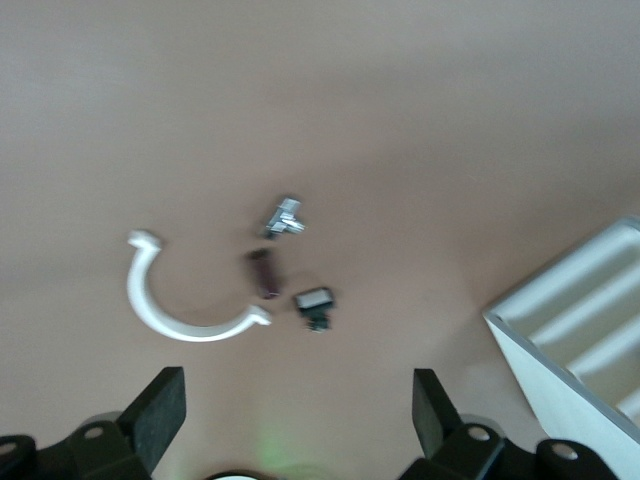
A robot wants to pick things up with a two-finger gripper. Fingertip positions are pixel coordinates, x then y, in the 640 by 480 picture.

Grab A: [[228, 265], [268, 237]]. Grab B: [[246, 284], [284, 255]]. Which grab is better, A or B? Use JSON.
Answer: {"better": "B", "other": "slips"}

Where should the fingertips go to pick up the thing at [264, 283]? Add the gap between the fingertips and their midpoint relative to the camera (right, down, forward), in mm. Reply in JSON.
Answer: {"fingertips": [[248, 276], [284, 266]], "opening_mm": 47, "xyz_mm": [-74, 36, 507]}

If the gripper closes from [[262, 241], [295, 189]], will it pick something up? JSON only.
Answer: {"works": true}

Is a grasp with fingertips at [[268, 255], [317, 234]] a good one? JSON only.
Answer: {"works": false, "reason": "misses"}

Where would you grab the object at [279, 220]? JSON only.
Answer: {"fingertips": [[245, 226], [314, 212]]}

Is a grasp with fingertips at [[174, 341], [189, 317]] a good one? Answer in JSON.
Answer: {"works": true}

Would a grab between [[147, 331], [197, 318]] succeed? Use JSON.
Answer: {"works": true}

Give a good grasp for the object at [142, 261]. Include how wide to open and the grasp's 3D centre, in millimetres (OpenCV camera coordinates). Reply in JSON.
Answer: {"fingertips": [[141, 329], [171, 298]], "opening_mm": 60, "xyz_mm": [-214, 89, 495]}

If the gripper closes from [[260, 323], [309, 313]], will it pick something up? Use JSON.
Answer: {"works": false, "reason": "finger_hits_object"}

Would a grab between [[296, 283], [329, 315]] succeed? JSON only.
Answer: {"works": false, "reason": "slips"}

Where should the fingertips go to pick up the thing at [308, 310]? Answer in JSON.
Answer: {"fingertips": [[291, 314], [337, 304]]}

